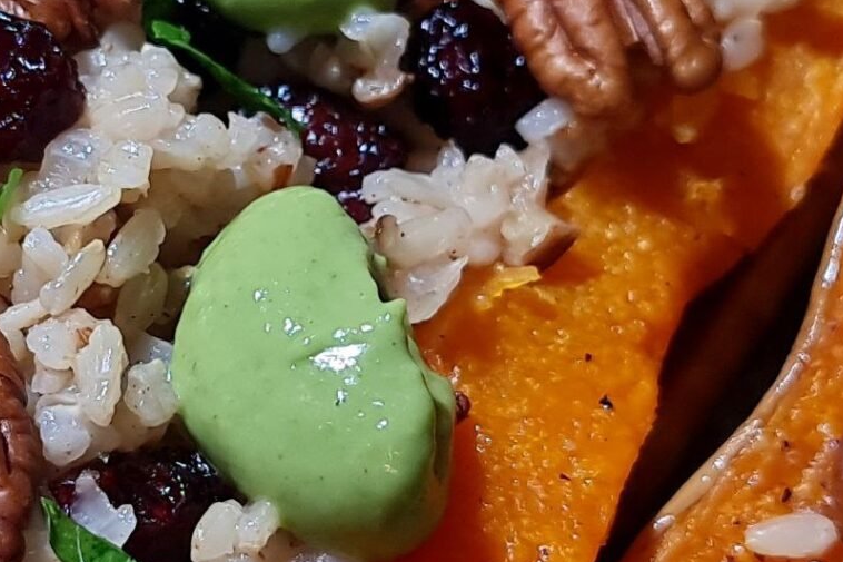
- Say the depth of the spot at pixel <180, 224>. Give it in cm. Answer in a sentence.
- Looking through the camera, the spot at pixel <180, 224> is about 21.6 centimetres away.
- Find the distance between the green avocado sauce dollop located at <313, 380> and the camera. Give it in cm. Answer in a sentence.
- The estimated depth of the green avocado sauce dollop located at <313, 380> from the camera is 19.7 centimetres.
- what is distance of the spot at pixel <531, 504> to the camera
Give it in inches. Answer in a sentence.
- Along the camera's viewing axis, the spot at pixel <531, 504> is 8.3 inches out.
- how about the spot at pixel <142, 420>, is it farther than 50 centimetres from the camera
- No
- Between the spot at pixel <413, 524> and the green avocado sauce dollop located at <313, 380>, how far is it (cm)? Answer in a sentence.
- The vector from the green avocado sauce dollop located at <313, 380> to the spot at pixel <413, 524> has a length of 1.6 centimetres.
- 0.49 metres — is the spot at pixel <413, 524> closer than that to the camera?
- Yes
